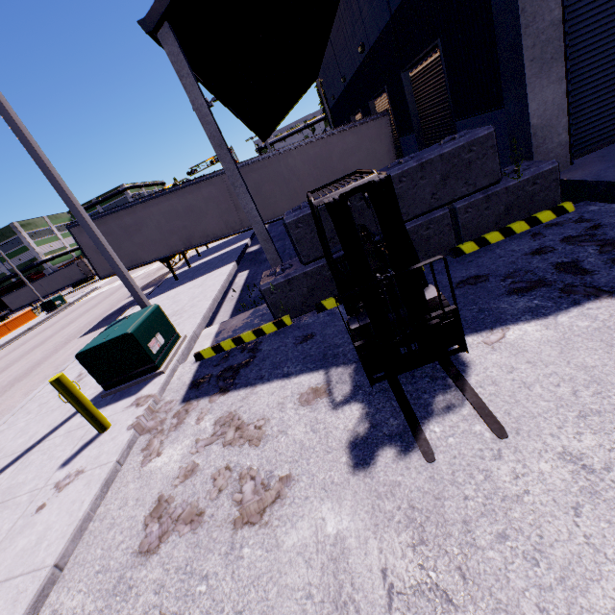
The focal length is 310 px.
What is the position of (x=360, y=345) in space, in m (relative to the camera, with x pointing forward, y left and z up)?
(3.53, -0.61, -0.44)

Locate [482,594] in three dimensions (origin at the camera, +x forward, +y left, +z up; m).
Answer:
(1.86, -1.06, -1.74)

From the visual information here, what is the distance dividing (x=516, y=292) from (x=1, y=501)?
8056 mm

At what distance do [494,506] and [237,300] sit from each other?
9.09 meters

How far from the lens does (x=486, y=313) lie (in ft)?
13.3

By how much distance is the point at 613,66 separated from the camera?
5.91 meters

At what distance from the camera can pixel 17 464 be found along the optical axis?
17.7 feet

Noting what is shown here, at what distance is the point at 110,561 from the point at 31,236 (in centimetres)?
8287

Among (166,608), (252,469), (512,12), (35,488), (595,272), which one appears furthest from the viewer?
(512,12)

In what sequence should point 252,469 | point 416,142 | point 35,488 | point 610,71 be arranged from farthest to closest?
point 416,142 → point 610,71 → point 35,488 → point 252,469

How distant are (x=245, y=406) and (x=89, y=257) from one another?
48.1ft

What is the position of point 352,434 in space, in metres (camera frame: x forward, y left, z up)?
(3.25, -0.47, -1.35)

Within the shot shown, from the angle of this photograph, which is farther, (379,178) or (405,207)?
(405,207)

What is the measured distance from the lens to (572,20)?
559cm

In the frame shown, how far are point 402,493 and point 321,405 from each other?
1.46 meters

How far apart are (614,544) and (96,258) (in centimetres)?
1813

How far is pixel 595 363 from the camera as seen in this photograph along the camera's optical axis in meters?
2.84

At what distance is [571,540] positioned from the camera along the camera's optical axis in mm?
1906

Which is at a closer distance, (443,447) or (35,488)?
(443,447)

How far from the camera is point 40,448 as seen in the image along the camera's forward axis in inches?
220

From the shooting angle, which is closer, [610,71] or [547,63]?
[547,63]

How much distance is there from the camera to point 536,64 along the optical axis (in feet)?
18.1

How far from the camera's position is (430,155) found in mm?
5348
